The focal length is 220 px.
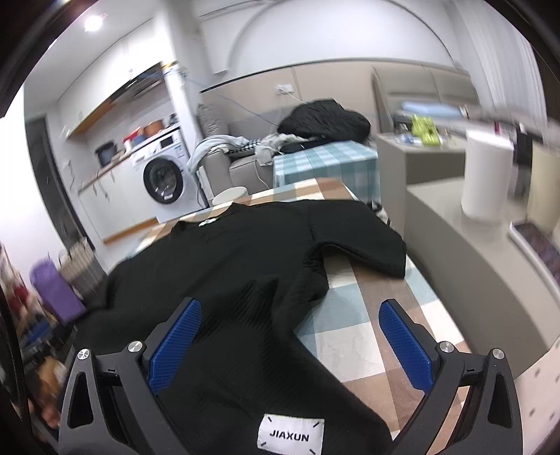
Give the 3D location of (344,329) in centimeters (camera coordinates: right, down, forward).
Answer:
(6.2, 9.7, 23.2)

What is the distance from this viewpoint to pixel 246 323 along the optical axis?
10.20 inches

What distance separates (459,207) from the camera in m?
0.264

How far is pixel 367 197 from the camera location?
117.2 cm

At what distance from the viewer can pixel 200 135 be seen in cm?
215.5

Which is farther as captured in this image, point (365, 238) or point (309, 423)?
point (365, 238)

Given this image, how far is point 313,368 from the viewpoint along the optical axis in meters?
0.181

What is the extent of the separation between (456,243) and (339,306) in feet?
0.600

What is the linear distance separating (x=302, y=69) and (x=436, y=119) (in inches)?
74.23

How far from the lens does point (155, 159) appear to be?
200.9cm

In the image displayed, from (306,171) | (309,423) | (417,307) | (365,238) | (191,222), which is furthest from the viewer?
(306,171)

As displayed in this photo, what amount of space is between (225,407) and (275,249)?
25.8 cm

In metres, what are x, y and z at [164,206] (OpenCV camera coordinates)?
(-1.572, -0.466, 2.366)

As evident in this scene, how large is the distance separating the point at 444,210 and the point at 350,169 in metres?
0.936

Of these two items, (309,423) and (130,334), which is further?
(130,334)

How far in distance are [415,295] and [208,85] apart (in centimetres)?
332.8

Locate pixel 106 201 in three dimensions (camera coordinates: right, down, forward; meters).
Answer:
(-2.645, -0.608, 2.260)

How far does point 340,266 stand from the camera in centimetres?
32.0

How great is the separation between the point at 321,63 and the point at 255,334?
3302 millimetres

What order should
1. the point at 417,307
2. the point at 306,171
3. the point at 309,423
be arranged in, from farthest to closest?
the point at 306,171
the point at 417,307
the point at 309,423

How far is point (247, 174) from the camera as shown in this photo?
6.813 feet

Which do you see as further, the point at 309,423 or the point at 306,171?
the point at 306,171

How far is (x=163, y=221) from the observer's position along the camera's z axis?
97.05 inches
